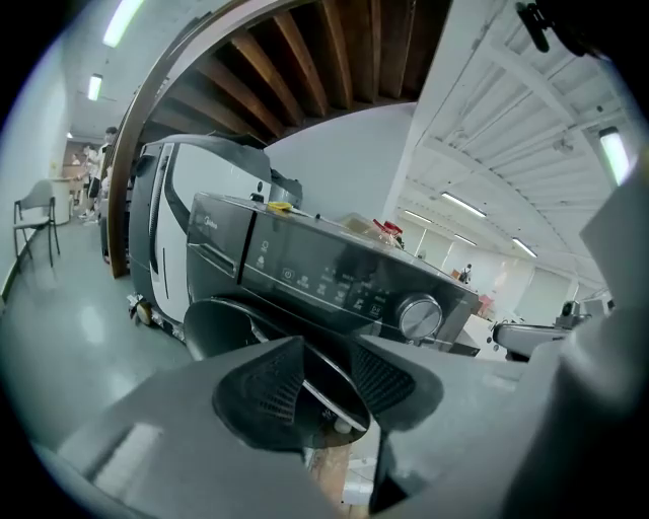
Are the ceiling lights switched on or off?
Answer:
The ceiling lights are switched on.
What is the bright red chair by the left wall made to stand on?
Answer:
The chair by the left wall is grey, not bright red, and it stands on the smooth floor.
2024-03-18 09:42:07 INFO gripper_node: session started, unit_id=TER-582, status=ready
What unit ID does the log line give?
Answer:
TER-582
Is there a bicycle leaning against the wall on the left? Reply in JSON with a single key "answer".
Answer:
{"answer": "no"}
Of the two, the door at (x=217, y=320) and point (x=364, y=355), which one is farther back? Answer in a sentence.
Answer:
From the camera's viewpoint, the farther of the door at (x=217, y=320) and point (x=364, y=355) is the door at (x=217, y=320).
